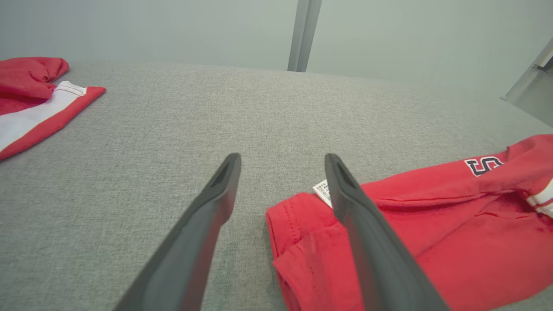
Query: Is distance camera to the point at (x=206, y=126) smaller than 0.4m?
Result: yes
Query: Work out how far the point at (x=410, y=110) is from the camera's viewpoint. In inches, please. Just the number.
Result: 12.7
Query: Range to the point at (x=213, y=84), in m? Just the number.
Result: 0.306
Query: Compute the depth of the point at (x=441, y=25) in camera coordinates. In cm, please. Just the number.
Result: 67.8
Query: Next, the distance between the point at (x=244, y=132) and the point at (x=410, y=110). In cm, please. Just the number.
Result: 26.3
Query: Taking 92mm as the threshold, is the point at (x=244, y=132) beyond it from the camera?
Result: yes
